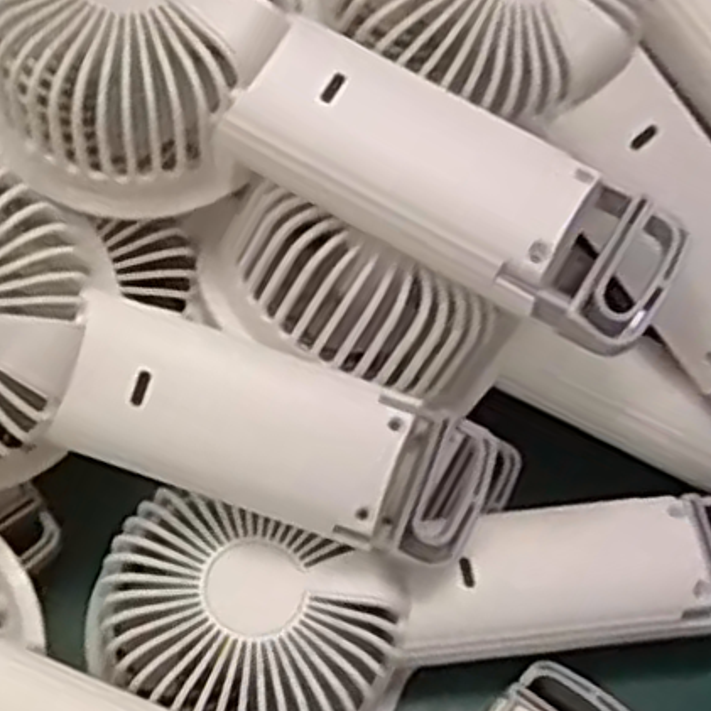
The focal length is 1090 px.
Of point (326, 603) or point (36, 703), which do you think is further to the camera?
point (326, 603)

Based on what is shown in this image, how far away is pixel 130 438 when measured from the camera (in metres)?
0.262

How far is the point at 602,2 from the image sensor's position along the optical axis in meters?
0.299

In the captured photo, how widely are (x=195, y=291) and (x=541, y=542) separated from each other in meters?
0.119

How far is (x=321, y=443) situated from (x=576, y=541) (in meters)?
0.085

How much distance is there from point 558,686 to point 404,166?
5.53 inches

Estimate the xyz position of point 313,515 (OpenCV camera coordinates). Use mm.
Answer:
(-10, 40, 269)

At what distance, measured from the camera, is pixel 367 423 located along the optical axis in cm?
26.9

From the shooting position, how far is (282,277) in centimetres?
29.0

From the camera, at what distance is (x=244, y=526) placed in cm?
28.1

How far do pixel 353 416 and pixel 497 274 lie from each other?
0.154 ft

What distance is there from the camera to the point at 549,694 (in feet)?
0.947

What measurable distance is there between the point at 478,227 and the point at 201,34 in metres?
0.080

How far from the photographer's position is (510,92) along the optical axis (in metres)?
0.296

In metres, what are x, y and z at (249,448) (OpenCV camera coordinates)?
(-0.026, 0.023, 0.265)

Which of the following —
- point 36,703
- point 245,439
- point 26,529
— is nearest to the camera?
point 36,703

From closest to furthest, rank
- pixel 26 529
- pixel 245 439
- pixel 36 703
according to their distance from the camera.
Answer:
pixel 36 703
pixel 245 439
pixel 26 529

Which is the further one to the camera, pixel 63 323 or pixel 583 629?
pixel 583 629

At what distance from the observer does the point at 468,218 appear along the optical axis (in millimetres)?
267

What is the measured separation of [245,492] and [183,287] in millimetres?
67

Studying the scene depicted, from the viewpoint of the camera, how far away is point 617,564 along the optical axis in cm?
30.4

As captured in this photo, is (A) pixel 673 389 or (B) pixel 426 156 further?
(A) pixel 673 389

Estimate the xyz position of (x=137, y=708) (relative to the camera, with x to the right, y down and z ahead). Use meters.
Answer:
(-0.051, 0.084, 0.248)
